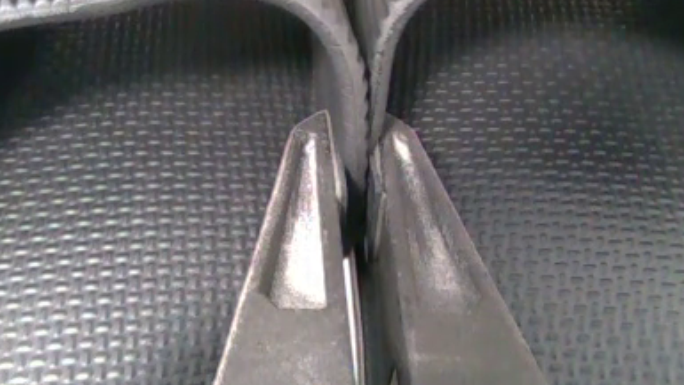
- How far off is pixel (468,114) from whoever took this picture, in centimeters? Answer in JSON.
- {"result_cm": 15}
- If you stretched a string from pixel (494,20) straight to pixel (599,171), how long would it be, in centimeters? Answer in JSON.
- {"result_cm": 5}
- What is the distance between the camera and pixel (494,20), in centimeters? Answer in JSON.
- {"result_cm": 15}
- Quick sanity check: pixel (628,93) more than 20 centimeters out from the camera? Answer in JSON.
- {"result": false}
